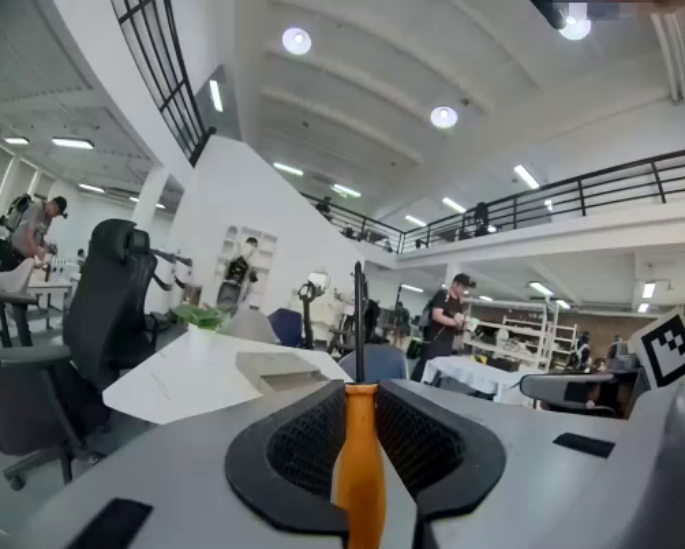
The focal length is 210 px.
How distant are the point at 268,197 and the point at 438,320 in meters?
3.525

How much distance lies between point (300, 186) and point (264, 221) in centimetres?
382.9

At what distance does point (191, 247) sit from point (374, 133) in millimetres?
5145

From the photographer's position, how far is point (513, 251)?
2.840m

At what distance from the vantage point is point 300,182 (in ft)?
22.440

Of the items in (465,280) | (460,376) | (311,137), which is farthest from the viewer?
(311,137)

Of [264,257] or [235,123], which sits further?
[235,123]

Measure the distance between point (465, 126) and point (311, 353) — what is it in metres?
6.054

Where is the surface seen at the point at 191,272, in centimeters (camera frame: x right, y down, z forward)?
(-254.2, -4.8, 308.1)

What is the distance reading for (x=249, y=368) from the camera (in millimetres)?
565

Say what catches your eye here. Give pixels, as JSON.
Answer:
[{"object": "screwdriver", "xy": [360, 471]}, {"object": "dark shaft", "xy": [358, 305]}]

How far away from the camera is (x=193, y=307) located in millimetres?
625

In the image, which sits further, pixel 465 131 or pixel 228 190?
pixel 465 131

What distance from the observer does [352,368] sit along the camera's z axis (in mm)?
1174

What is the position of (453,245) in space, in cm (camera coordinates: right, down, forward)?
(239.1, -64.9, 407.8)

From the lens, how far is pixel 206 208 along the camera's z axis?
10.711ft

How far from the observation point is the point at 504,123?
340.7 cm

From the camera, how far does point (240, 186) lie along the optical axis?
3.500m
